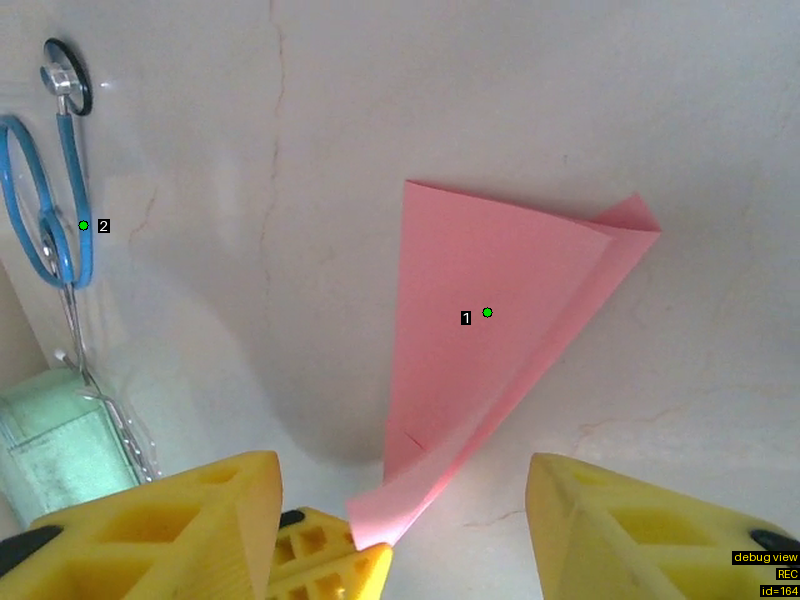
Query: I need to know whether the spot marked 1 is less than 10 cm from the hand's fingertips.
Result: Yes.
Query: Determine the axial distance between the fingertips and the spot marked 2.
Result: Looks like 29 cm.
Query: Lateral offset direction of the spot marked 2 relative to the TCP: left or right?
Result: Going by the photo, left.
